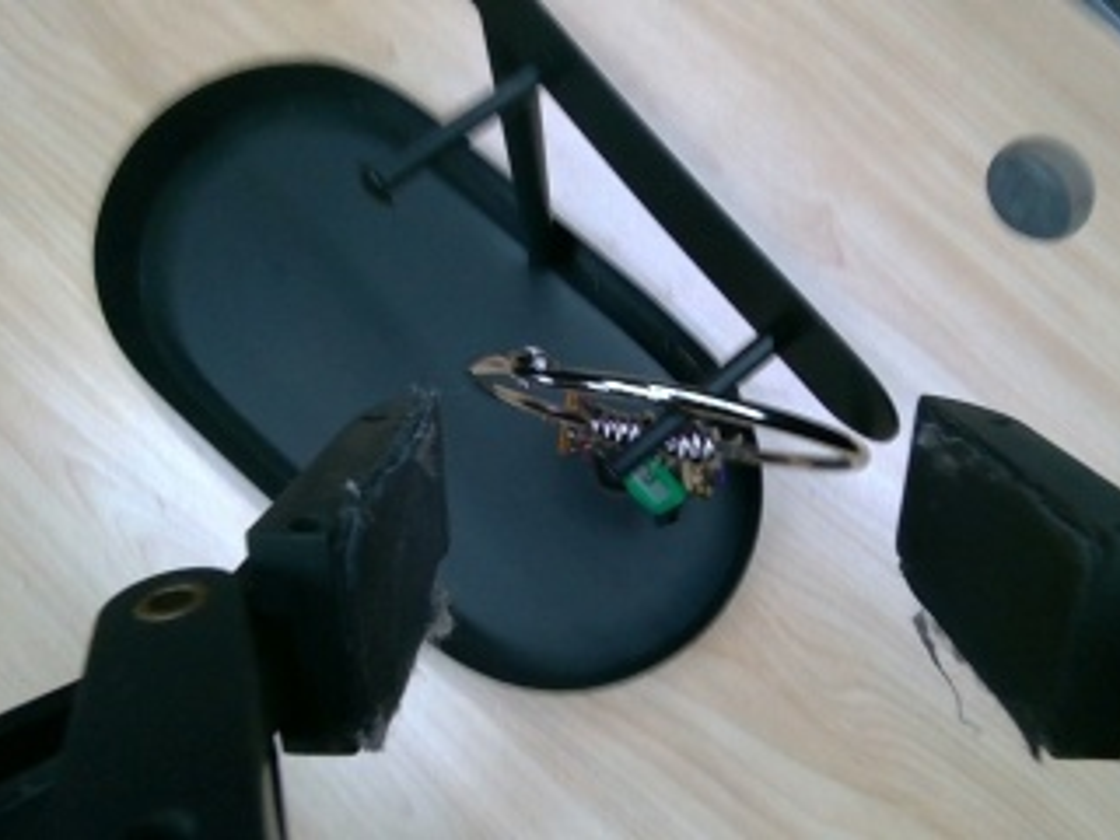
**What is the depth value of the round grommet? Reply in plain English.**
Maybe 0.348 meters.

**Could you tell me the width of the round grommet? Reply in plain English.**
That'd be about 0.050 meters.

